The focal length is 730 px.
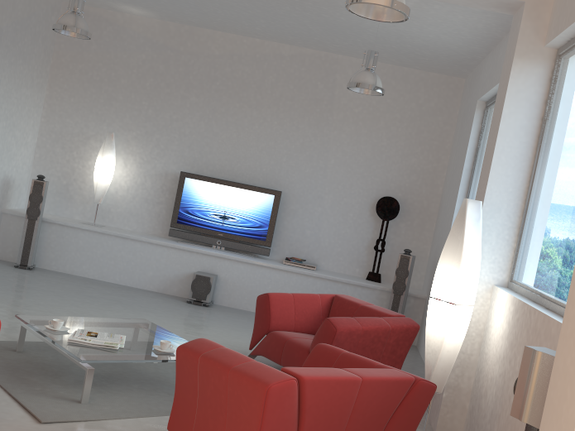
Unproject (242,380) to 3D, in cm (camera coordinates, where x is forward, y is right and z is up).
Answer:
(352, -21, -79)

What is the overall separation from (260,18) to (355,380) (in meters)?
5.92

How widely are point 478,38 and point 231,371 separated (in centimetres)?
514

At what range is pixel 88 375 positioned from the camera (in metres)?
4.69

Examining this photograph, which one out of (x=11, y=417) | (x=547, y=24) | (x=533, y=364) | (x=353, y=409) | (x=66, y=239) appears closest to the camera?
(x=533, y=364)

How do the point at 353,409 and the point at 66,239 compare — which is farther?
the point at 66,239

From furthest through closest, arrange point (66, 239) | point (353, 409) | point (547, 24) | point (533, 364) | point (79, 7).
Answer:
point (66, 239)
point (79, 7)
point (547, 24)
point (353, 409)
point (533, 364)

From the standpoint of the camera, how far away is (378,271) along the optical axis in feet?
31.3

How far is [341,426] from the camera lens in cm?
371

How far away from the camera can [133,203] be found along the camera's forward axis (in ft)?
32.9

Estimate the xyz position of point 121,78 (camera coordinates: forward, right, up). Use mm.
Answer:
(10018, -2236, 1849)

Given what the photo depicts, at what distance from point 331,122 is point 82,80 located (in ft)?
11.2

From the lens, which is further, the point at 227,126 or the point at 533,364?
the point at 227,126

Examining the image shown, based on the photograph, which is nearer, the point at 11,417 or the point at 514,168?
the point at 11,417

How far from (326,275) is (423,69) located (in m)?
3.00

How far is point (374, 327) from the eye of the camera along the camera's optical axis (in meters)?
5.82

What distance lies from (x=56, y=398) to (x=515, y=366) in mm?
2869

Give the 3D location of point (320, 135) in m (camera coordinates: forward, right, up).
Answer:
(9.81, 0.44, 1.07)

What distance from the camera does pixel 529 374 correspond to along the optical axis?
3.20m

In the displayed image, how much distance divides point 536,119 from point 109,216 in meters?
6.37

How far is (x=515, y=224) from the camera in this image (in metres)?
5.40

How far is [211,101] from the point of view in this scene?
9.92 metres

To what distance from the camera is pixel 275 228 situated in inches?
389
